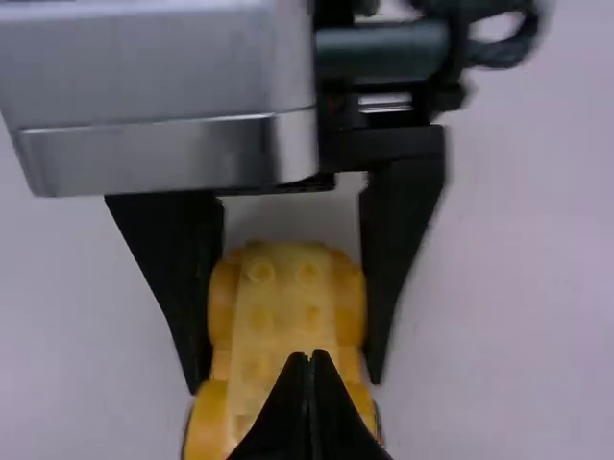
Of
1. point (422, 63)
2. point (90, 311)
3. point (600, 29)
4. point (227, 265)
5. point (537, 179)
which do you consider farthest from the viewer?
point (600, 29)

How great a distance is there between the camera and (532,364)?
15.1 centimetres

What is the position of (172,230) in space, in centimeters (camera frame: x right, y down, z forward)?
(-4.0, 0.0, 11.3)

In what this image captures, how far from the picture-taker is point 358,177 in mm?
209

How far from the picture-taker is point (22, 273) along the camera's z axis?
17.4cm

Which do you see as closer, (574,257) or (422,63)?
(422,63)

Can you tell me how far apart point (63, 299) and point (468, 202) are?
0.202 m

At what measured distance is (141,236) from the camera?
11.3 cm

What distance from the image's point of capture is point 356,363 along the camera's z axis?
0.427 ft

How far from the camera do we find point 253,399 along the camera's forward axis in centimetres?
10.6

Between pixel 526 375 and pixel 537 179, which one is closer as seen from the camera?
pixel 526 375

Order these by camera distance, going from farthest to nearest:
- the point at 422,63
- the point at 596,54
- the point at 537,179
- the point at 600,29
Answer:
the point at 600,29, the point at 596,54, the point at 537,179, the point at 422,63

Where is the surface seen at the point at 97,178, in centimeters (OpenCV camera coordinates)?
(-3.8, -0.9, 6.9)

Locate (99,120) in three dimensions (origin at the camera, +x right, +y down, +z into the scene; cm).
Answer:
(-3.6, -1.9, 6.4)

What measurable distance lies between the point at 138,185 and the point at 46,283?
138mm

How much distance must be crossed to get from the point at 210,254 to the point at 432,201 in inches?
3.26

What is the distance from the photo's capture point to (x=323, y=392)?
7.0 cm

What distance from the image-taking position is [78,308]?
16.4 cm

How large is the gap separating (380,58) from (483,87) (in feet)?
0.686

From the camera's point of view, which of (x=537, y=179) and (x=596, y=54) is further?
(x=596, y=54)

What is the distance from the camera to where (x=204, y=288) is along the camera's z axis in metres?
0.134

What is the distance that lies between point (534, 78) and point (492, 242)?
15.6cm

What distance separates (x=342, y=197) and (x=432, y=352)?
89 millimetres
